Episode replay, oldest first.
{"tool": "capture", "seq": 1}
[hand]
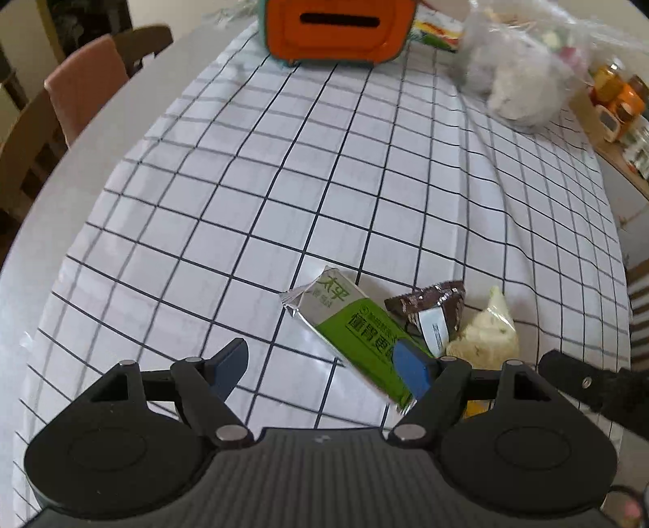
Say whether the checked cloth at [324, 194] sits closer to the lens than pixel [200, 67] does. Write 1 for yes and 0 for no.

1

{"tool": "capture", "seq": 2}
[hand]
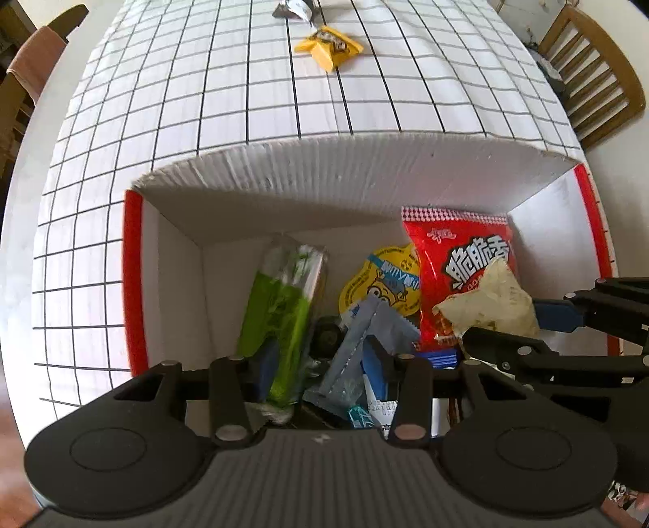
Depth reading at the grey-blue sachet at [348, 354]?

approximately 192 mm

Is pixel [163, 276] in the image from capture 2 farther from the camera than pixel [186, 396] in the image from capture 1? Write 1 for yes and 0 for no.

1

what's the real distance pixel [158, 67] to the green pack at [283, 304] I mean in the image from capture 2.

approximately 323 mm

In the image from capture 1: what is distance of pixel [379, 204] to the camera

approximately 266 mm

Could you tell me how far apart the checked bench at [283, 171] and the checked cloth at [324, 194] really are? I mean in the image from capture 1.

approximately 45 mm

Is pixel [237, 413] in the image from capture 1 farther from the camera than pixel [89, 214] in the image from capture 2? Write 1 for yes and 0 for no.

0

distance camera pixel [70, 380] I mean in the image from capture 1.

approximately 175 mm

